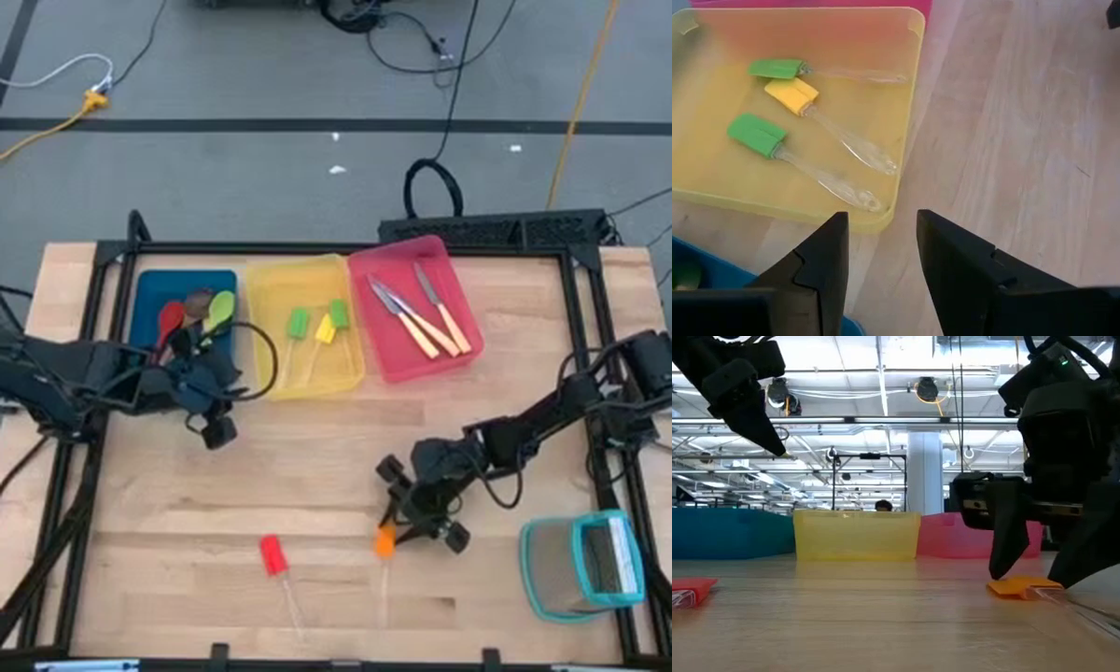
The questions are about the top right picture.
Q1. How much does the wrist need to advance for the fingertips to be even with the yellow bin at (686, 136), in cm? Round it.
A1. About 23 cm along the axis.

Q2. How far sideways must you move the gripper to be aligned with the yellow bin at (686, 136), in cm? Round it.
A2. My estimate is 19 cm to the left.

